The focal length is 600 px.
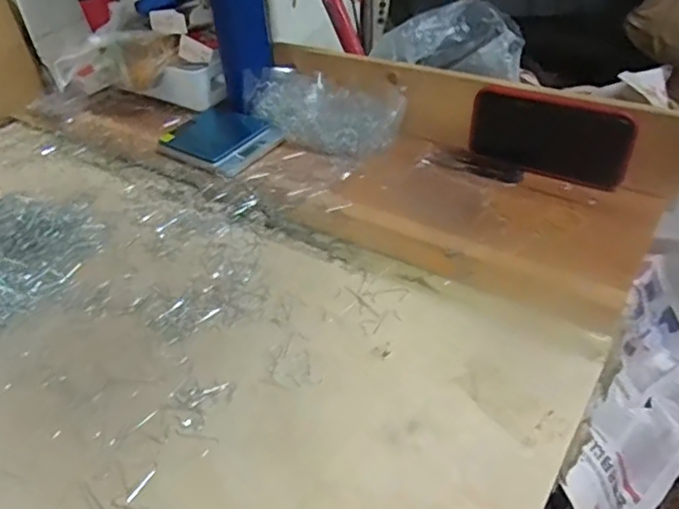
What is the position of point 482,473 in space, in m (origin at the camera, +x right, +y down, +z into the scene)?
(0.091, 0.140, 0.387)

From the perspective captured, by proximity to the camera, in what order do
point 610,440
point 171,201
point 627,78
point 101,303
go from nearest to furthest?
point 101,303
point 610,440
point 171,201
point 627,78

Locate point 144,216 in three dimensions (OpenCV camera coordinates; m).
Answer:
(-0.205, -0.040, 0.613)

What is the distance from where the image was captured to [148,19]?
766mm

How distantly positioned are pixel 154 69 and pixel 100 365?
423mm

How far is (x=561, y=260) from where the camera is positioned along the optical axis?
534mm

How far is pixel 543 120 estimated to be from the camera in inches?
23.34

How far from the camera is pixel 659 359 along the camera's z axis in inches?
25.77

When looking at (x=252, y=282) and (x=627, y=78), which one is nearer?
(x=252, y=282)

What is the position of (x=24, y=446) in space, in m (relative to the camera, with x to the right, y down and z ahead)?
(-0.225, 0.138, 0.412)

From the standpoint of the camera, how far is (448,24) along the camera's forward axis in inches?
29.53

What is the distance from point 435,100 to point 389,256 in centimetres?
20.9

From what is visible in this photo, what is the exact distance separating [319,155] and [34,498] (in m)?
0.434

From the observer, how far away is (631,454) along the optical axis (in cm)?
58.1

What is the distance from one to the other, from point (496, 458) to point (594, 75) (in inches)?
83.30

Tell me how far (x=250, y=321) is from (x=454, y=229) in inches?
8.46

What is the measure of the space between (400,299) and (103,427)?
0.833ft

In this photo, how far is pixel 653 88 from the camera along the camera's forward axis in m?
0.986

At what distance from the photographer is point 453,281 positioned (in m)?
0.523

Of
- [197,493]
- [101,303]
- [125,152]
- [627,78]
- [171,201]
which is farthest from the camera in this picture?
[627,78]

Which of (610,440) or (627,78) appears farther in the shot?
(627,78)

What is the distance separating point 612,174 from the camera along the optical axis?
1.945ft

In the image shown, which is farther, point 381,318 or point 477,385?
point 381,318
